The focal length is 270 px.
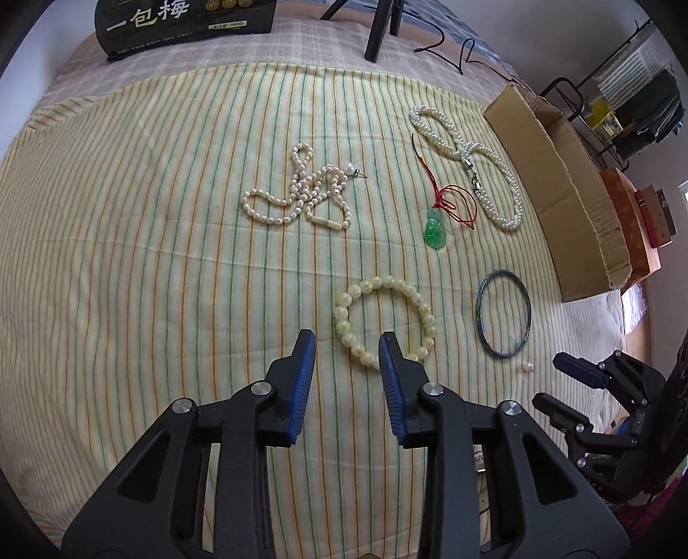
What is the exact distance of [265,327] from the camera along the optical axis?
0.13 m

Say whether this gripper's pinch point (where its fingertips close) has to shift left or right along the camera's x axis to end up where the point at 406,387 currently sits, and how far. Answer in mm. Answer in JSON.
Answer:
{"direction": "right", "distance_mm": 21}

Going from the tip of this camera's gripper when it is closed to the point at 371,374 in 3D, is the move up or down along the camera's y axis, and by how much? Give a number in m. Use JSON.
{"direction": "down", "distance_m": 0.024}

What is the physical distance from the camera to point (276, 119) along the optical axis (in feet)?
0.56

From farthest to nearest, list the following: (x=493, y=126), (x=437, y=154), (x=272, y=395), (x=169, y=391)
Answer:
(x=493, y=126) > (x=437, y=154) > (x=169, y=391) > (x=272, y=395)

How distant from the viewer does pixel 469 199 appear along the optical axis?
0.20 m

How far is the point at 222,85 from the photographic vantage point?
16.8 centimetres

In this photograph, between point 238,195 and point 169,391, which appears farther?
point 238,195

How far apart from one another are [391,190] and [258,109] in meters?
0.12

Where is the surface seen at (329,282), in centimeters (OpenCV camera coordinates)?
(-0.9, 0.6, 14.9)

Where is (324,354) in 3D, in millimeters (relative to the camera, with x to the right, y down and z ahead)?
(-11, 44, 138)

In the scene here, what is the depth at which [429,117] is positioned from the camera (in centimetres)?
22.2

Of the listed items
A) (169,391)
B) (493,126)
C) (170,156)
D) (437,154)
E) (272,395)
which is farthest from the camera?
(493,126)

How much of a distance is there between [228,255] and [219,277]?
0.044 feet

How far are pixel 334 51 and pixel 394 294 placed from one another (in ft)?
0.90

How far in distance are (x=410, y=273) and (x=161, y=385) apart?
6.37 inches

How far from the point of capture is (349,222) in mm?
161

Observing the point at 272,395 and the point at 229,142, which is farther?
the point at 229,142

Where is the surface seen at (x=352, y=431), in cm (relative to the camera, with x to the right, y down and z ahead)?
(0.4, 8.9, 12.9)

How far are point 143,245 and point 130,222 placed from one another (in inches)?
0.82

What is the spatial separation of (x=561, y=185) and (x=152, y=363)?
1.151 feet

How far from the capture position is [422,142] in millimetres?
206

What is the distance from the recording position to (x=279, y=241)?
0.15 m

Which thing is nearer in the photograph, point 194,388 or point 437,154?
point 194,388

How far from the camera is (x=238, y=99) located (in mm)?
167

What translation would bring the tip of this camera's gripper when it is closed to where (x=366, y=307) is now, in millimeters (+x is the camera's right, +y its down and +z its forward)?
(12, -14, 20)

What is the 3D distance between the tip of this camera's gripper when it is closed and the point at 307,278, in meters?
0.04
